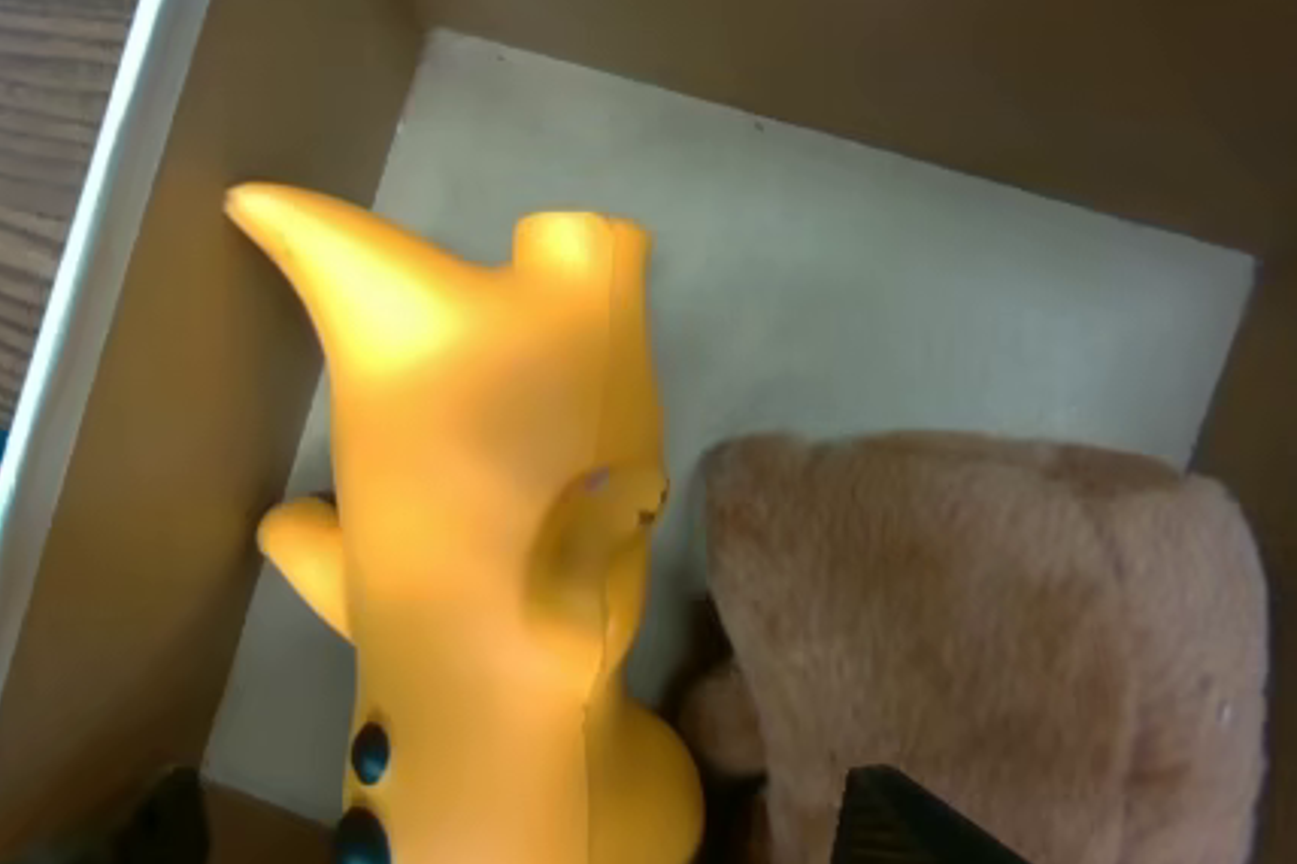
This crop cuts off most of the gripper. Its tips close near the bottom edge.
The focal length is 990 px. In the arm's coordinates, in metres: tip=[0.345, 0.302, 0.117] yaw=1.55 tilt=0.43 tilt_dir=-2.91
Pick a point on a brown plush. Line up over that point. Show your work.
Brown plush: at (998, 677)
Going straight down, the gripper lands at: (546, 681)
Error right in the image ≈ 0.061 m
Error up in the image ≈ 0.006 m
Image right, in the arm's axes = (cos(yaw), sin(yaw)) = (cos(1.55), sin(1.55)) = (0.021, 1.000)
Image up, in the arm's axes = (-sin(yaw), cos(yaw)) = (-1.000, 0.021)
Move = error right · image right + error up · image up = 0.061 · (0.021, 1.000) + 0.006 · (-1.000, 0.021) = (-0.005, 0.061) m
New position = tip + move = (0.345, 0.302) + (-0.005, 0.061) = (0.340, 0.363) m
Distance to move = √((-0.005)² + 0.061²) = 0.061 m
Already lined up (within 0.02 m)? 0.061 ≥ 0.02, so no
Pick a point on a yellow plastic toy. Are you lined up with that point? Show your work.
Yellow plastic toy: at (483, 556)
Going straight down, the gripper lands at: (546, 681)
Error right in the image ≈ -0.009 m
Error up in the image ≈ 0.019 m
Image right, in the arm's axes = (cos(yaw), sin(yaw)) = (cos(1.55), sin(1.55)) = (0.021, 1.000)
Image up, in the arm's axes = (-sin(yaw), cos(yaw)) = (-1.000, 0.021)
Move = error right · image right + error up · image up = -0.009 · (0.021, 1.000) + 0.019 · (-1.000, 0.021) = (-0.019, -0.009) m
New position = tip + move = (0.345, 0.302) + (-0.019, -0.009) = (0.326, 0.293) m
Distance to move = √((-0.019)² + (-0.009)²) = 0.021 m
Lined up (within 0.02 m)? 0.021 ≥ 0.02, so no
